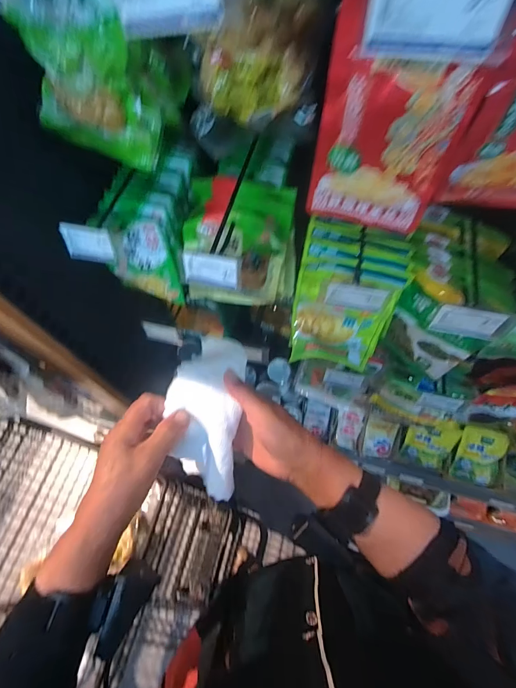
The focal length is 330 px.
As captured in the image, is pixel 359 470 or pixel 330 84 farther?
pixel 359 470

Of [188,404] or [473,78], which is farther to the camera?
[188,404]

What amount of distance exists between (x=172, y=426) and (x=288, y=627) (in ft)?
0.810

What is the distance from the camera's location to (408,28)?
18.1 centimetres

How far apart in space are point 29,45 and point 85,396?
1.896 feet

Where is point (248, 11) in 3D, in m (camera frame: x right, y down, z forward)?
(-0.007, -0.288, 0.298)

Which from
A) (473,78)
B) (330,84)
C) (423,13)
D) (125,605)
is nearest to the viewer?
(423,13)

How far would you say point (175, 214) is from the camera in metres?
0.513

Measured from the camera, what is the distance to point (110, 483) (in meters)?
0.307

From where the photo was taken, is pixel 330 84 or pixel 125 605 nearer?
pixel 330 84

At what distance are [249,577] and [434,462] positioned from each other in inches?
26.29

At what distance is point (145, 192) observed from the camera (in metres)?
0.502

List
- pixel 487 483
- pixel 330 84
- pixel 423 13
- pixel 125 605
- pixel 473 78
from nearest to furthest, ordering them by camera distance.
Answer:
pixel 423 13 < pixel 473 78 < pixel 330 84 < pixel 125 605 < pixel 487 483

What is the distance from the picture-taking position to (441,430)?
33.65 inches

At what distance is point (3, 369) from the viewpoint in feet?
1.831

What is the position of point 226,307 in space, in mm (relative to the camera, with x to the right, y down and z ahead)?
(-81, -93, 871)

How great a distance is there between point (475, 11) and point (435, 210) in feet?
1.082

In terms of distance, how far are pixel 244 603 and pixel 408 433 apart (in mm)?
644

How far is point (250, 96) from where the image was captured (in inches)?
13.45

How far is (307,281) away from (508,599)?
384 millimetres

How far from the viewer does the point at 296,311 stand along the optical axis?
50.6 centimetres

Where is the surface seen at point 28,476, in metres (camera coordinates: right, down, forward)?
(-0.514, 0.297, 0.751)

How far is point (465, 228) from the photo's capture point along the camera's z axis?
0.431 m
